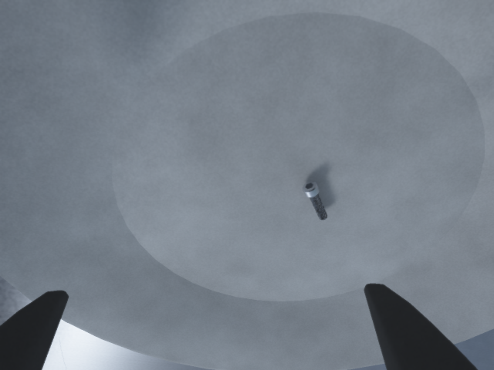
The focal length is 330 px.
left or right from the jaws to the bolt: right
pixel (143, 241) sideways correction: 3.9 centimetres to the left
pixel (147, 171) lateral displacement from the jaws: 2.9 centimetres to the left
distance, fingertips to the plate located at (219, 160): 4.9 centimetres
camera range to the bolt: 13.4 centimetres
